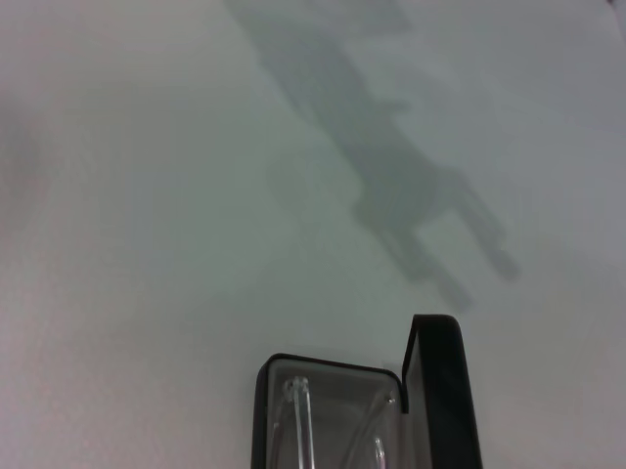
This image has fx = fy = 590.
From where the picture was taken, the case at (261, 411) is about 263 millimeters away.
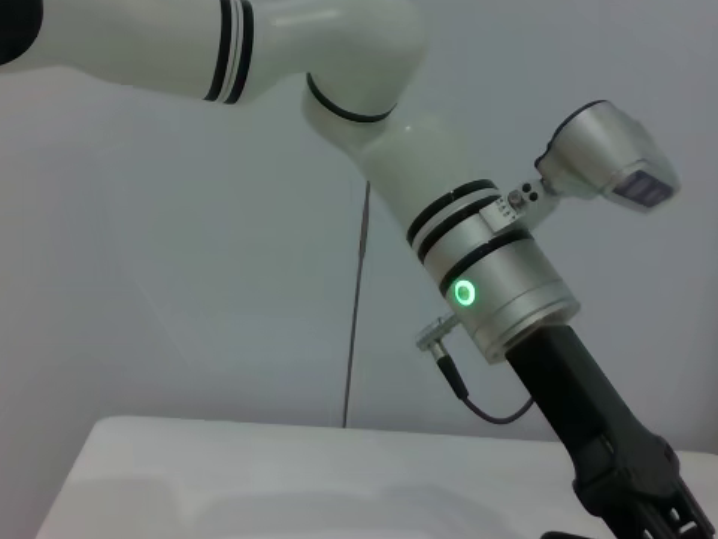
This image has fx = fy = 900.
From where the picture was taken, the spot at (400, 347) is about 831 millimeters away.
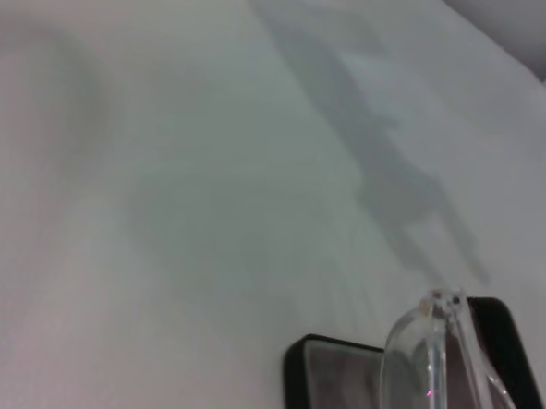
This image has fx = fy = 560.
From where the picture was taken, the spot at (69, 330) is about 208 millimeters away.
